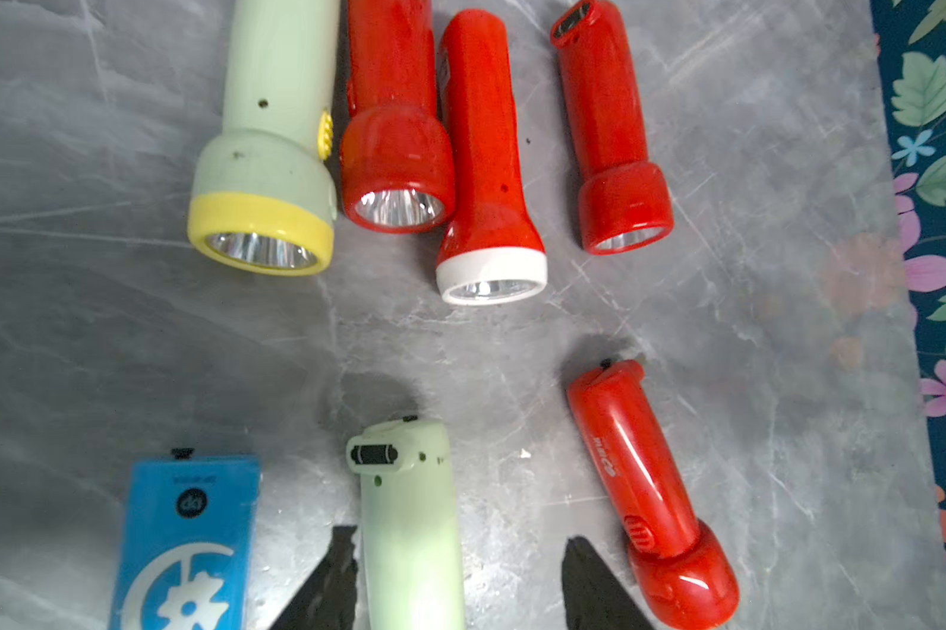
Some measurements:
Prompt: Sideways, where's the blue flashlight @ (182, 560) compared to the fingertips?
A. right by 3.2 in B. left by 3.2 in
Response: B

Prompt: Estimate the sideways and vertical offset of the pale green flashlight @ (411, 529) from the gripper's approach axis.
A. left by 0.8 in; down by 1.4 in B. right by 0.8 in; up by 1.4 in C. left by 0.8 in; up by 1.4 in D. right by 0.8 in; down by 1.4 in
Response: A

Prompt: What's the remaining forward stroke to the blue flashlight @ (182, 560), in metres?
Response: 0.012 m

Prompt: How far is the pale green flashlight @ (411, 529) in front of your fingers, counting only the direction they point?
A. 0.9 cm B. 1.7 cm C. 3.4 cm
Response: C

